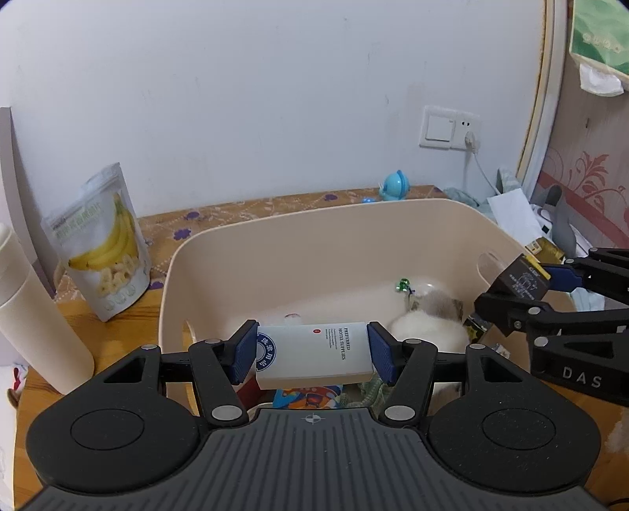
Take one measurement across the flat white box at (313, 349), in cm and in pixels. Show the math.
Real span: about 3.0 cm
Edge pixels: (313, 324), (315, 386)
Span in the image = sqrt((315 - 313)^2 + (386 - 324)^2) = 62 px
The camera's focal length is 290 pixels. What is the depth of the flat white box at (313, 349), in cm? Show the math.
Depth = focal length * real span / span in the image = 290 * 3.0 / 62 = 14.0 cm
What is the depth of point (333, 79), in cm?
42.3
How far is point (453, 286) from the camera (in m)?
0.319
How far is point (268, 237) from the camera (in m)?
0.251
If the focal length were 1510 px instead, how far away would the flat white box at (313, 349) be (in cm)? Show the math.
Depth = focal length * real span / span in the image = 1510 * 3.0 / 62 = 73.1 cm
